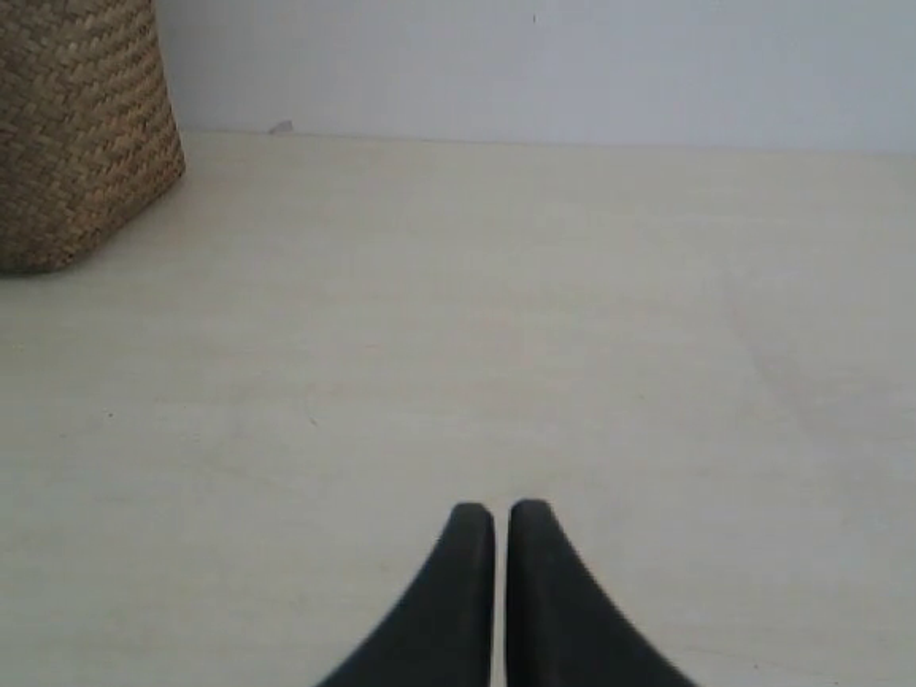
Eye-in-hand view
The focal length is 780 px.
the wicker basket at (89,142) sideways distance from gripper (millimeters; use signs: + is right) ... -236
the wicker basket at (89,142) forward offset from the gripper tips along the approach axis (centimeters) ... 37.3
